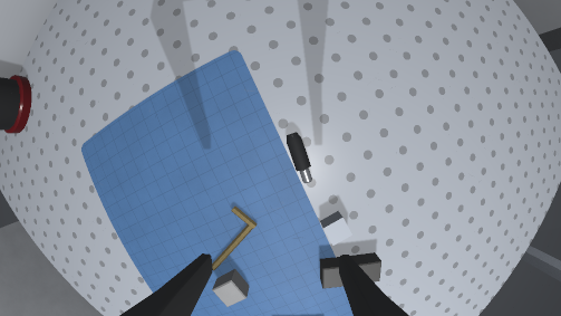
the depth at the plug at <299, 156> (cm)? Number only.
23.0
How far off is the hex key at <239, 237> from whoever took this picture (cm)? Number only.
24.6
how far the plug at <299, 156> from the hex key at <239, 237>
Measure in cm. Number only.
10.2
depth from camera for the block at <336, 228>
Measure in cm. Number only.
22.9
